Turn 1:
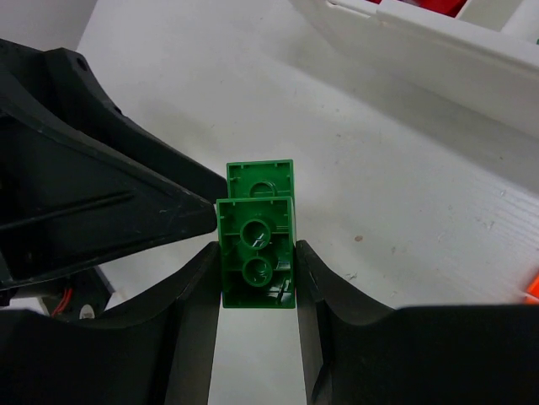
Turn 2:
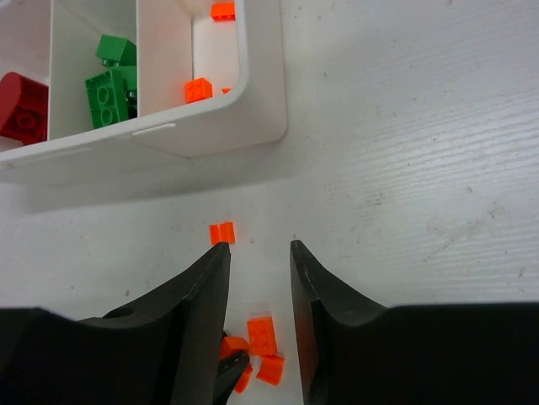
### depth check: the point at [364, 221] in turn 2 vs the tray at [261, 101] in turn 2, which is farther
the point at [364, 221] in turn 2

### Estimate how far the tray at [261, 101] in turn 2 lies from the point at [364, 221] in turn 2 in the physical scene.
4.0 inches

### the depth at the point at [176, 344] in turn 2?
2.7 inches

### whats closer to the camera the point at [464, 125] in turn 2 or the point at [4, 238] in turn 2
the point at [464, 125] in turn 2

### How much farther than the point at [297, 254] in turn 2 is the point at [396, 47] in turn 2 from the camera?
3.8 inches

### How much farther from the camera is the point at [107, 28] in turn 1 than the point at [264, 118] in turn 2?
10.8 inches

